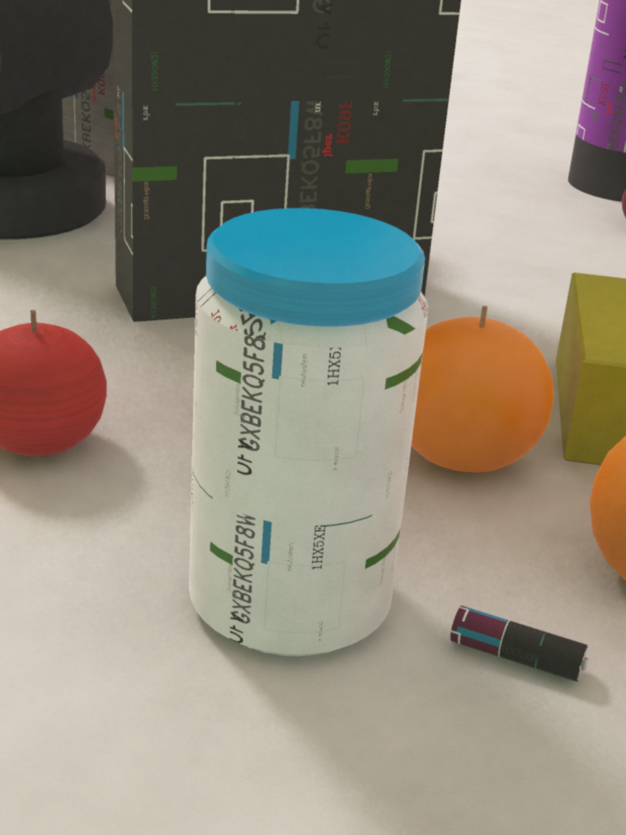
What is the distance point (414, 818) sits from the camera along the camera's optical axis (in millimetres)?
385

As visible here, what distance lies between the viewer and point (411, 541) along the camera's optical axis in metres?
0.52

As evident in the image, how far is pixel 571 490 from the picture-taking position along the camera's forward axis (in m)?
0.57

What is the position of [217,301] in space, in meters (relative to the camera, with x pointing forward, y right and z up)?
(0.399, -0.032, 0.039)

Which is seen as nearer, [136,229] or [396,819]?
[396,819]

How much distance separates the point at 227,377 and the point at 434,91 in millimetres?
354

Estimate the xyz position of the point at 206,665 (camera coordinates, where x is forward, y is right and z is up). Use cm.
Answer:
(44.2, -3.9, -9.2)

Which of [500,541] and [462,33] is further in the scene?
[462,33]

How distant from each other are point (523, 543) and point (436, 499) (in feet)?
0.16

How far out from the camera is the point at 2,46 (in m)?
0.73

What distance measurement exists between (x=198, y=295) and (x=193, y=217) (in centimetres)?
28.1

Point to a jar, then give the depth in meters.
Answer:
[302, 426], 0.396 meters

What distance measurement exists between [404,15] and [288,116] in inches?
3.33

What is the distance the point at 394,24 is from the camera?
66.3 centimetres

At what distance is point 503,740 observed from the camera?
419 millimetres

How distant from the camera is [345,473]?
1.337 feet

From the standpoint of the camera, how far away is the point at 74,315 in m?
0.70

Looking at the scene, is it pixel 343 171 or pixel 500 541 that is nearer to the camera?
pixel 500 541
